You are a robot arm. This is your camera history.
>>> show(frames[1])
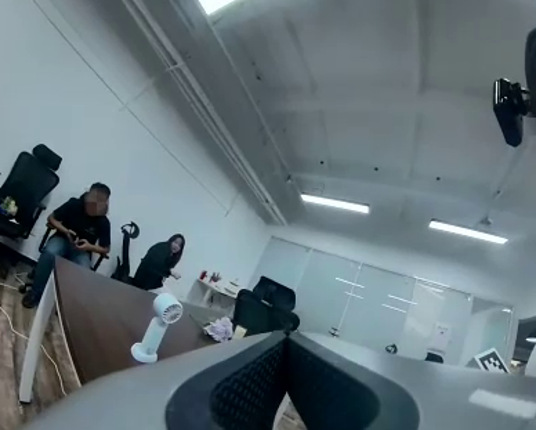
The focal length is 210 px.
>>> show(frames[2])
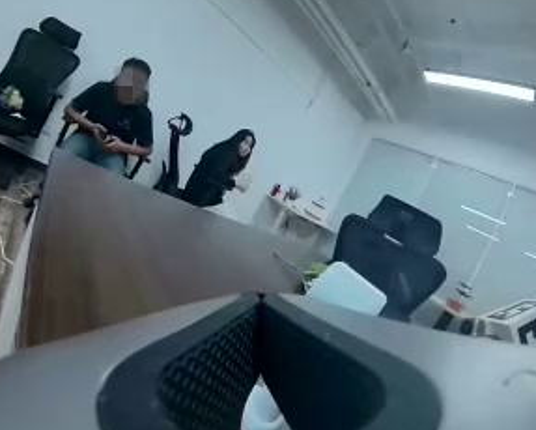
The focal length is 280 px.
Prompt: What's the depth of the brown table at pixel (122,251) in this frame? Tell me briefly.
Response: 0.41 meters.

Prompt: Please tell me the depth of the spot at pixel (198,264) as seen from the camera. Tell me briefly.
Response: Approximately 0.54 meters.

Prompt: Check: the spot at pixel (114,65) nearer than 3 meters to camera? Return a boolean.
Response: True

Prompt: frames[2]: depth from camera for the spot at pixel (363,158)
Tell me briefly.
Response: 4.38 meters or so.

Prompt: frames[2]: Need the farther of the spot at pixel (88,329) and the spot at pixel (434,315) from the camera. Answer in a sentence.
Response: I'd go with the spot at pixel (434,315).

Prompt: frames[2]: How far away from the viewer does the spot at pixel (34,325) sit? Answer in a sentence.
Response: It's about 0.20 meters away.

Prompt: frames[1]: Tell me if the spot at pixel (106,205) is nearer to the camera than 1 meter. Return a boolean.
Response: False

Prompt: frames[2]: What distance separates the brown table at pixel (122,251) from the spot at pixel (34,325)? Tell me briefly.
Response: roughly 0.21 meters

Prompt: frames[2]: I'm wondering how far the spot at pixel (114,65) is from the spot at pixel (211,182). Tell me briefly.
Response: approx 1.31 meters

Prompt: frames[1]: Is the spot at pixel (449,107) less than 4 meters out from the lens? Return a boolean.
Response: True

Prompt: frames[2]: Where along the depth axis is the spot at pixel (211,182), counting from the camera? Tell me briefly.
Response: Close to 2.20 meters.

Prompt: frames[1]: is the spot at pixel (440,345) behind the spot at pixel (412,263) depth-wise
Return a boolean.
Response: False

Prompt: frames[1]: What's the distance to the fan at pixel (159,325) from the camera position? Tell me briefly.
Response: 0.44 meters from the camera.

